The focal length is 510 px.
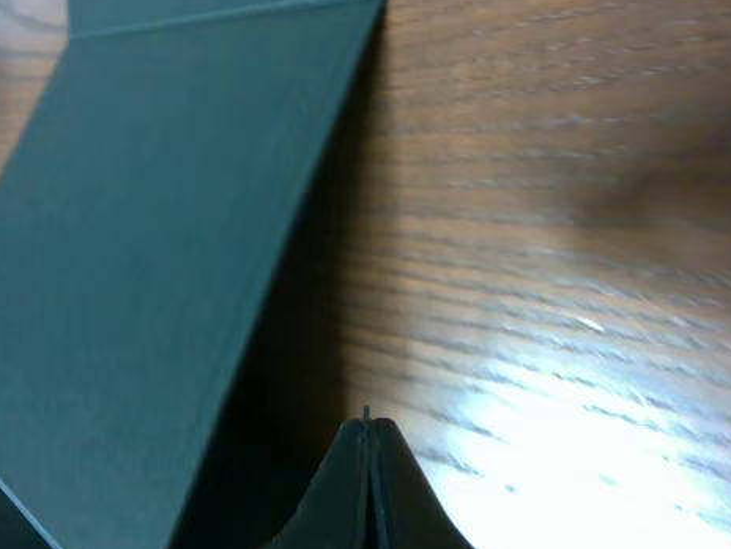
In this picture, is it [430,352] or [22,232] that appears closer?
[430,352]

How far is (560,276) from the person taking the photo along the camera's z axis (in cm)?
12.9

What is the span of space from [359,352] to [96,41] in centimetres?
19.8

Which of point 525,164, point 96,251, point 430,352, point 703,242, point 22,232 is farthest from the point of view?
point 22,232

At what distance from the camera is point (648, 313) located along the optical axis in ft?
0.39

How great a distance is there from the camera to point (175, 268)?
0.514 feet

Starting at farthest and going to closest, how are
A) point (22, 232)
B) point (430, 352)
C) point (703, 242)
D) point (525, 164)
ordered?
point (22, 232) → point (430, 352) → point (525, 164) → point (703, 242)

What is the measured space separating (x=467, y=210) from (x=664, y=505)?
0.287 feet

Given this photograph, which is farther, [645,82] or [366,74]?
[366,74]

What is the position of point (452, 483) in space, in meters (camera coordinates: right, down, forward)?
(0.027, 0.064, 0.158)

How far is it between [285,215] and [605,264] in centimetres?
8.4

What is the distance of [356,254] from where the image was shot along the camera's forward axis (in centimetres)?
16.9

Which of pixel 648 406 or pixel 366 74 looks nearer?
pixel 648 406

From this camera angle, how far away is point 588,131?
0.12 meters

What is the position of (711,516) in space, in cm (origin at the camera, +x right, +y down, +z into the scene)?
(7.9, 5.5, 11.5)

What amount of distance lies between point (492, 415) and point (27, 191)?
0.718 ft

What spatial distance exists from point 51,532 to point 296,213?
0.11 m

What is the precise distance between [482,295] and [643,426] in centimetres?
5.0

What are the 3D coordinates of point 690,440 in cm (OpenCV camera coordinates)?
(7.5, 3.8, 11.6)

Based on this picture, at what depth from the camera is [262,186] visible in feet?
0.49

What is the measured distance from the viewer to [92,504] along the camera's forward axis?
141 millimetres

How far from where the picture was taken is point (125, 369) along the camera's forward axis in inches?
6.01

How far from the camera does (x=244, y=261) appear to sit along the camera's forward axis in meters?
0.14
